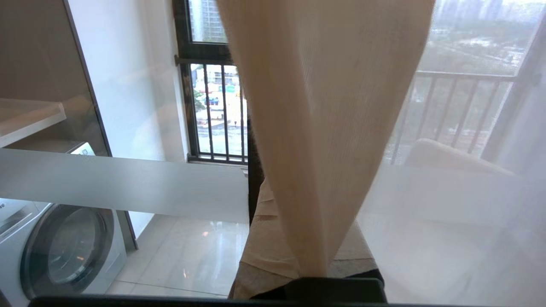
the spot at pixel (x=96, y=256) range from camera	1.315 meters
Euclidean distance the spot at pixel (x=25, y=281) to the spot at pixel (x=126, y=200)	1.059 meters
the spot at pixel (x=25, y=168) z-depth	0.339 meters
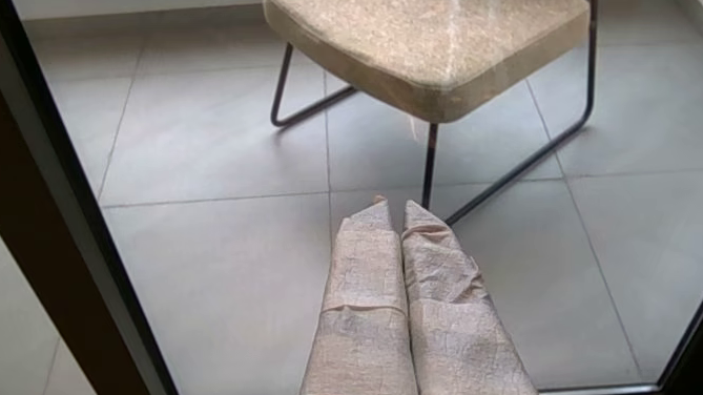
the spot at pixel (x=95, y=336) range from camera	0.933 meters
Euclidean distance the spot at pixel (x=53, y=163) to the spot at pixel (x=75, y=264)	0.139 meters
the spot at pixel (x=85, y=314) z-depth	0.900 meters
